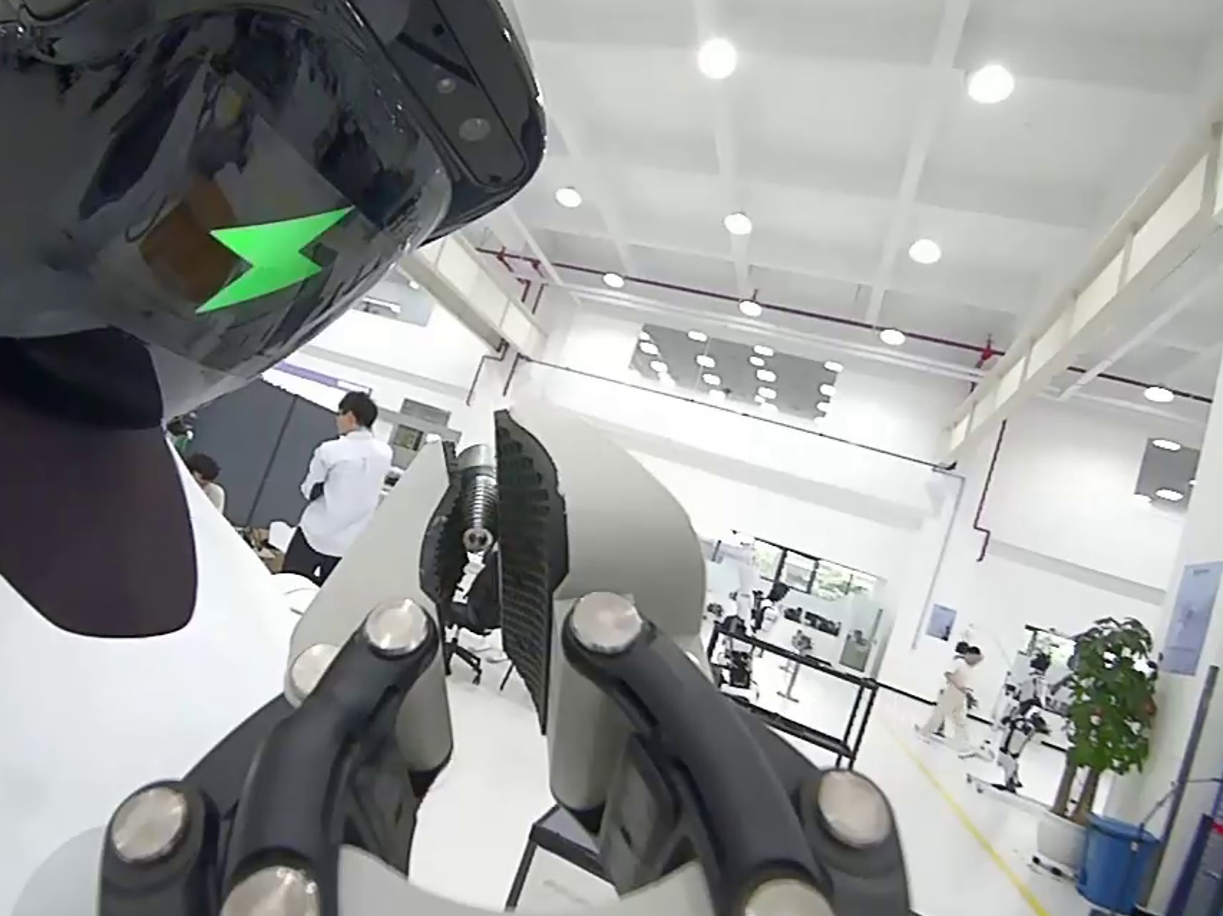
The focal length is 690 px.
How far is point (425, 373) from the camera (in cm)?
819.3
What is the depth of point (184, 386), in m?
0.285
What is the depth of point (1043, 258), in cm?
586.5
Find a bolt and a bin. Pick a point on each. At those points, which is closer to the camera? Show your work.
Bolt: at (149, 822), depth ≈ 6.9 cm
Bin: at (1119, 847), depth ≈ 436.4 cm
Compare the depths: 6.9 < 436.4
Answer: bolt
